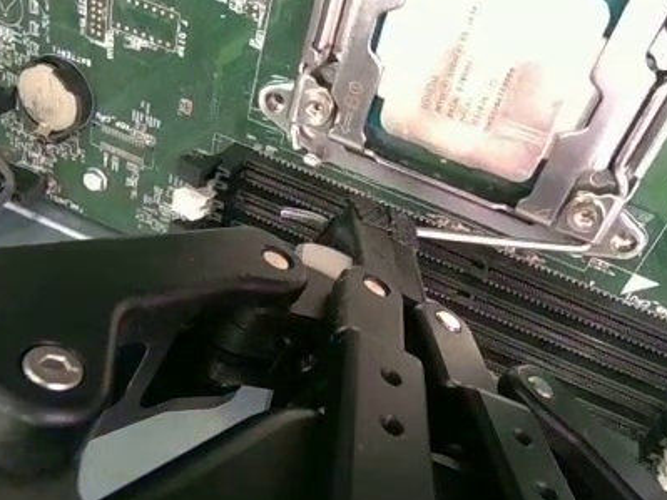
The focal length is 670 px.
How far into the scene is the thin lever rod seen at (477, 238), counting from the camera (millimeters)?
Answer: 171 mm
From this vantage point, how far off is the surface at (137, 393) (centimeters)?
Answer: 9.4 cm
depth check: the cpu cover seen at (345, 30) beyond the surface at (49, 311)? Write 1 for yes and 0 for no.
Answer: 1
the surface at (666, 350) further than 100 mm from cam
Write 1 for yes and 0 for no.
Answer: 1
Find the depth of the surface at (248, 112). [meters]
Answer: 0.179 m
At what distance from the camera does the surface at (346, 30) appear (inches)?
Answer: 6.0 in
